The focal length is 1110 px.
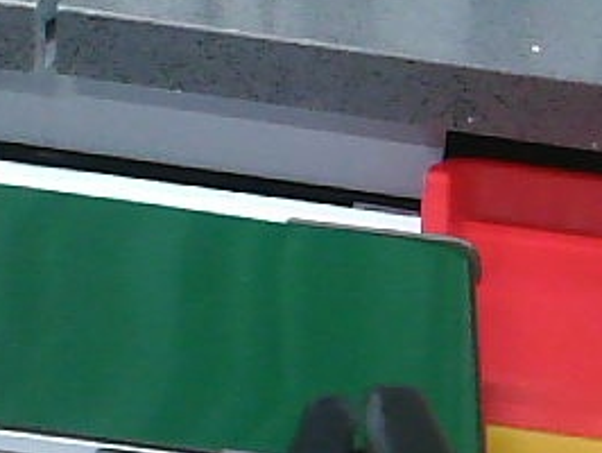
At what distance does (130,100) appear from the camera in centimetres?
63.1

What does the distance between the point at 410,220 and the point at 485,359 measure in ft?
0.49

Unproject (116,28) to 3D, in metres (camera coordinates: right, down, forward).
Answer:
(-0.099, -0.107, 0.603)

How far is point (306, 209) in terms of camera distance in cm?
63.1

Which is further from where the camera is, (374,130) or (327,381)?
(374,130)

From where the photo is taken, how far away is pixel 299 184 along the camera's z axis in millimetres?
645

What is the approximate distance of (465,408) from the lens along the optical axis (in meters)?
0.34

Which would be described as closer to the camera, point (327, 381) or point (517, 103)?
point (327, 381)

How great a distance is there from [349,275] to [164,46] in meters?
0.24

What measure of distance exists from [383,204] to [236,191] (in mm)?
86

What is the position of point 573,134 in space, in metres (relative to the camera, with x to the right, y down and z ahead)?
(0.146, -0.049, 0.589)

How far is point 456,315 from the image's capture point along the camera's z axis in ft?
1.29

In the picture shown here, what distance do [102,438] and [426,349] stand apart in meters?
0.11

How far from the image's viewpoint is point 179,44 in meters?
0.60

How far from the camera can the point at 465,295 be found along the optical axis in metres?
0.41

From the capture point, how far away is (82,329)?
364 millimetres

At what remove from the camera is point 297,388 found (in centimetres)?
34.6

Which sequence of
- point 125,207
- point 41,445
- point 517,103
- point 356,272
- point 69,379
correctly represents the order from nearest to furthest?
point 41,445, point 69,379, point 356,272, point 125,207, point 517,103

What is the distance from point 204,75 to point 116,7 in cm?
6.2

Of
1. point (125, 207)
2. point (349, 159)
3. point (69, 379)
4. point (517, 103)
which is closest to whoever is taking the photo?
point (69, 379)

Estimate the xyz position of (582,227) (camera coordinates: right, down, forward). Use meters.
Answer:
(0.158, 0.001, 0.617)

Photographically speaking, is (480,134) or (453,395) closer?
(453,395)

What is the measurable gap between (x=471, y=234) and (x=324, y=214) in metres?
0.08
